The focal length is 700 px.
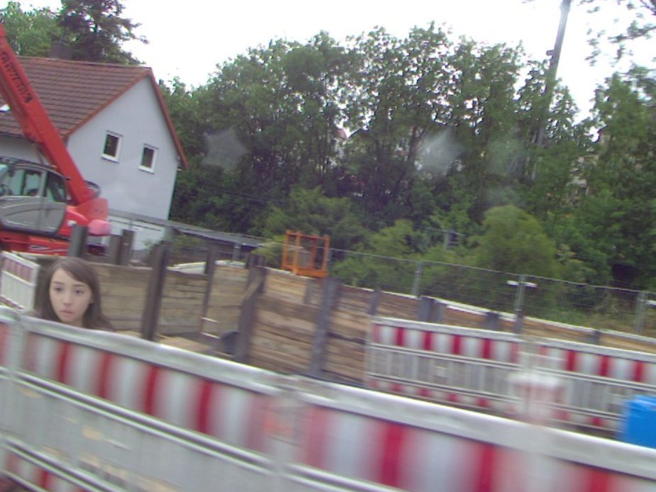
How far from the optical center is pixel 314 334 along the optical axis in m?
10.9

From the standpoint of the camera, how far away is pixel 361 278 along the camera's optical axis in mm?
27053

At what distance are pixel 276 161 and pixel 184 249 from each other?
35.7 meters

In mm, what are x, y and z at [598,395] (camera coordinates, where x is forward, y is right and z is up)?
(8666, 3440, -1819)

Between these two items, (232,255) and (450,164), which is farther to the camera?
(450,164)

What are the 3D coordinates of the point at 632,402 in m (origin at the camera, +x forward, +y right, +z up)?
(7.27, 3.25, -1.61)

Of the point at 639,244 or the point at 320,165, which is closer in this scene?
the point at 639,244

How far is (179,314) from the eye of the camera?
18.6 meters

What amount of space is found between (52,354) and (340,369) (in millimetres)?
6868

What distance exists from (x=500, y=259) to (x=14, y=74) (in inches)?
616

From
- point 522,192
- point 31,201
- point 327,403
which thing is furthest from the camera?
point 522,192

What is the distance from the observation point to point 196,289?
1905 cm

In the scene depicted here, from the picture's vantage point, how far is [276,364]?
11.2 metres

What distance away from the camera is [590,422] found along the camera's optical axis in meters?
8.29

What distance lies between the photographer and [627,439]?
7.23 m

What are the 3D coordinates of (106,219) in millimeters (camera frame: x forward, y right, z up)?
(20481, -6343, 722)

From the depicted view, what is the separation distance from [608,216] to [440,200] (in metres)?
11.3

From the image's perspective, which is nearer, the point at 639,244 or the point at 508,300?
the point at 508,300

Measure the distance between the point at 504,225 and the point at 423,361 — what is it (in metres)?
14.5

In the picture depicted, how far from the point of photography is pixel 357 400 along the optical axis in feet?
29.6

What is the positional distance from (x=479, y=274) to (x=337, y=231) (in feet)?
19.3

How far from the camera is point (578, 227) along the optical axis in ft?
146

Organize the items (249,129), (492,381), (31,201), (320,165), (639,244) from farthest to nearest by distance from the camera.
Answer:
(249,129)
(320,165)
(639,244)
(31,201)
(492,381)
